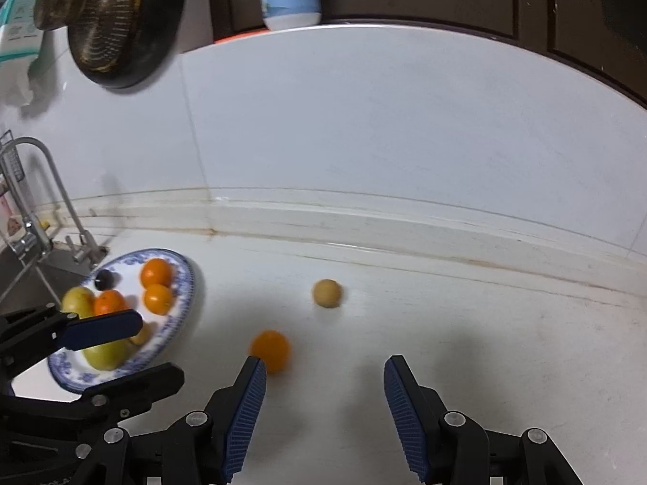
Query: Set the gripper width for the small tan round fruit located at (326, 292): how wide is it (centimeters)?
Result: 2.6 cm.
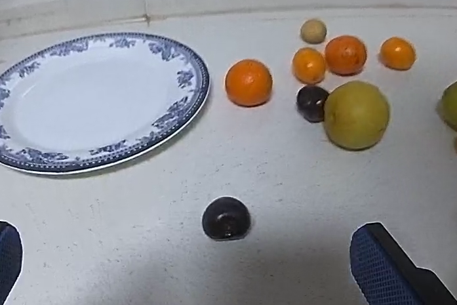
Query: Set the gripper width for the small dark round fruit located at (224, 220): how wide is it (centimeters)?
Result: 2.8 cm.
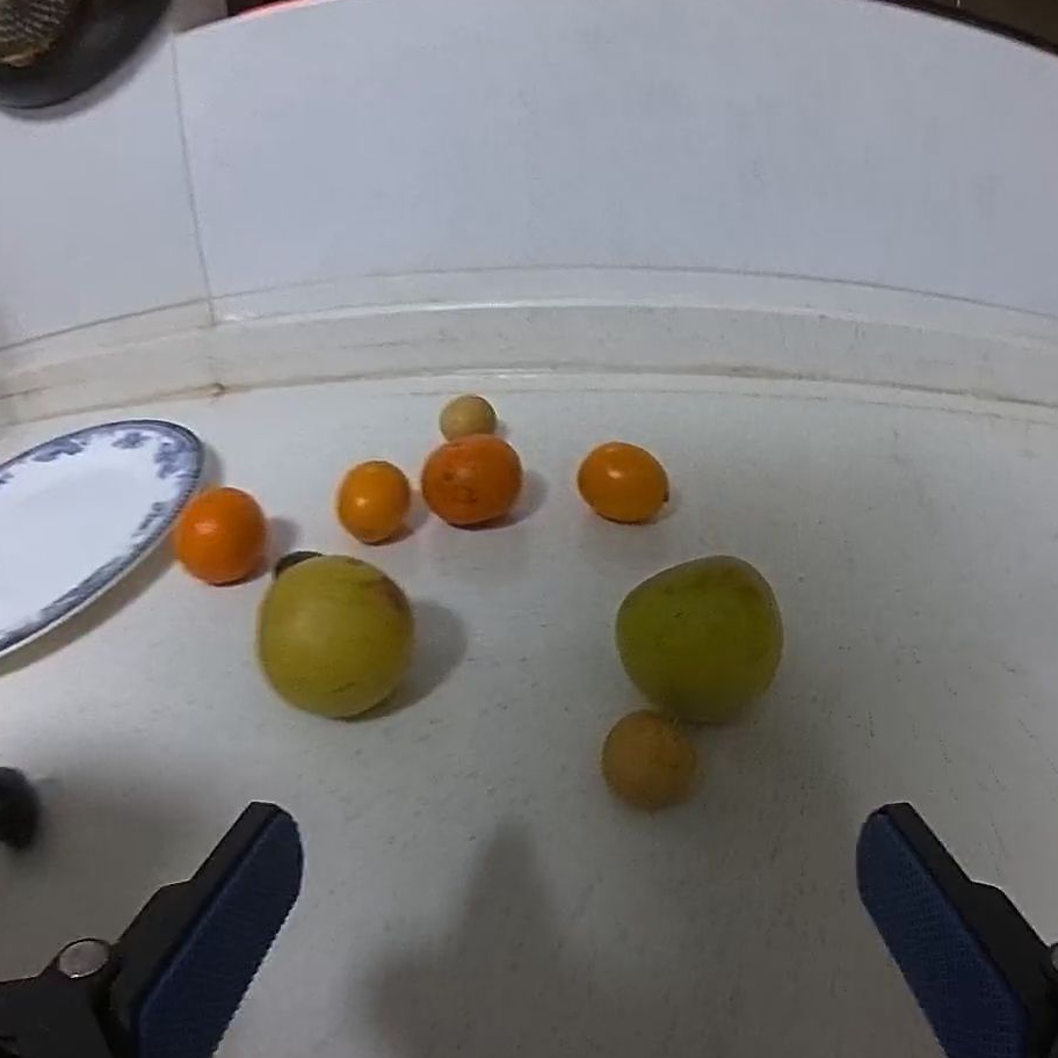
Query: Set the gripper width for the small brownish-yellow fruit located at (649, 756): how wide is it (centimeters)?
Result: 2.6 cm.
